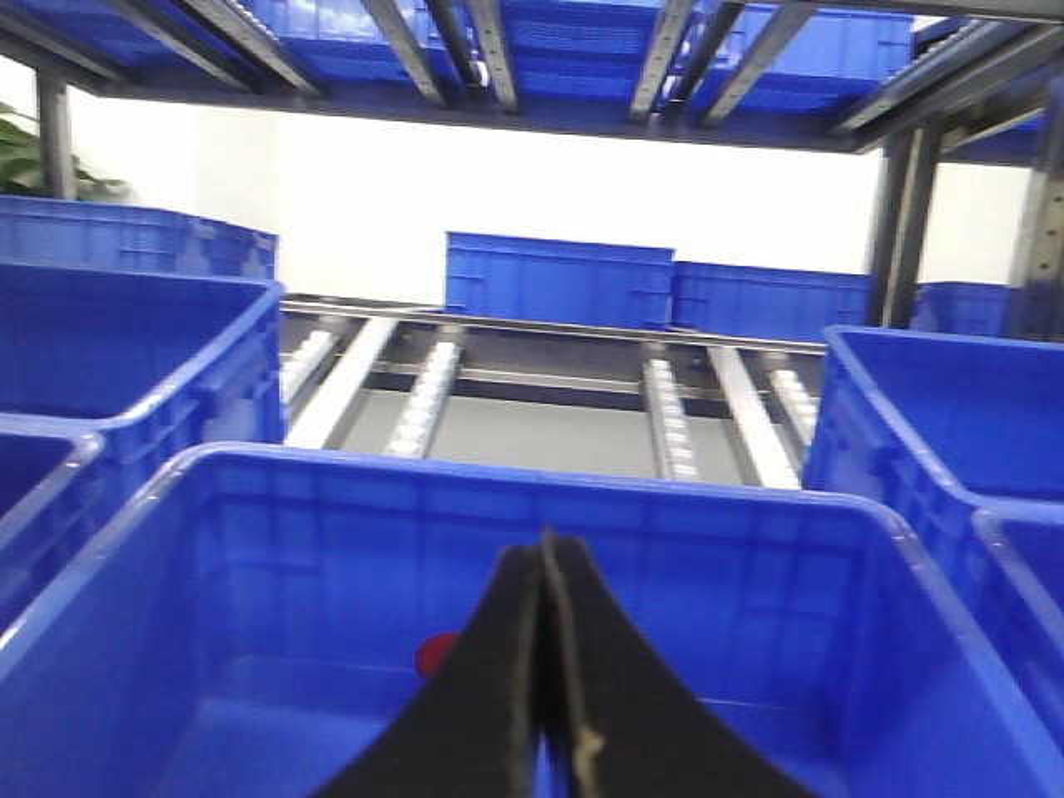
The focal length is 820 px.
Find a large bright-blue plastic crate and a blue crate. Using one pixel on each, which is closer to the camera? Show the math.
Large bright-blue plastic crate: pixel (223, 649), depth ≈ 54.2 cm
Blue crate: pixel (501, 275), depth ≈ 152.8 cm
Comparison: 54.2 < 152.8
Answer: large bright-blue plastic crate
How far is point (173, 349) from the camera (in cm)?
82.8
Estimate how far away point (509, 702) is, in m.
0.075
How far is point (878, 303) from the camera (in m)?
1.891
